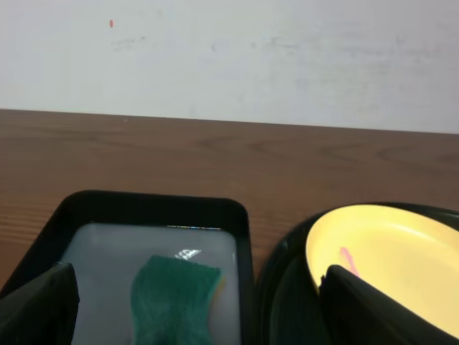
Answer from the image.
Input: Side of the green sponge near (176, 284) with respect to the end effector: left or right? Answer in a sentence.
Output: Horizontally, the green sponge near (176, 284) is offset from the gripper to the left.
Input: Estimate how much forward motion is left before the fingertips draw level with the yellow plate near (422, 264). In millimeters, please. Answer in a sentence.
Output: Ignoring sideways offset, the yellow plate near (422, 264) is ahead of the fingertips along the gripper's pointing direction by 166mm.
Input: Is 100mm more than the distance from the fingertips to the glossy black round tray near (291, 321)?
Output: no
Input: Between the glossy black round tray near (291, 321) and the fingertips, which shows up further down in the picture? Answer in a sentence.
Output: In the picture, the glossy black round tray near (291, 321) appears further down.
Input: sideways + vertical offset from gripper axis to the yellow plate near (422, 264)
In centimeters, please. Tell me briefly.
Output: Move 21.6cm to the right and 14.9cm down.
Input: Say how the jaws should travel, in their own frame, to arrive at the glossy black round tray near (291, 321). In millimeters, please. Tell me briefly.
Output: Move the gripper 74mm to the right, 155mm down and 107mm forward.
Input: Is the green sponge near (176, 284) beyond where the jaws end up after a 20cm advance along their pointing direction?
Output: no
